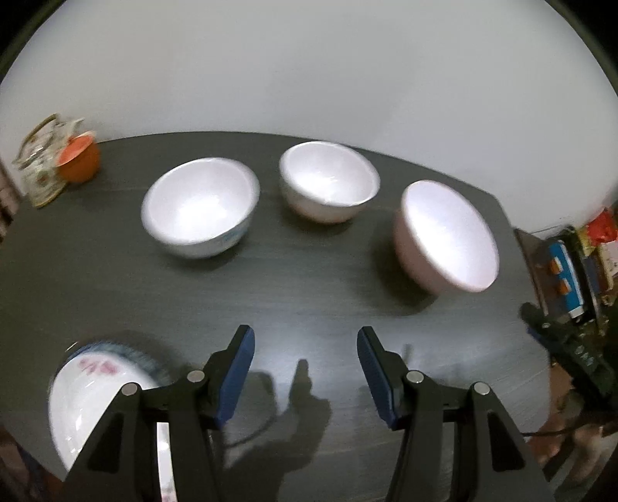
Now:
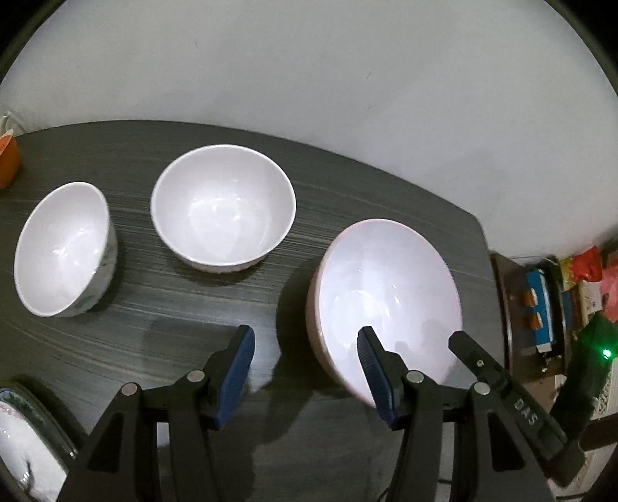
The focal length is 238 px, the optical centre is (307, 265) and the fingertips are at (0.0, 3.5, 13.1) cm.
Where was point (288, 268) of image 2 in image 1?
[367, 234]
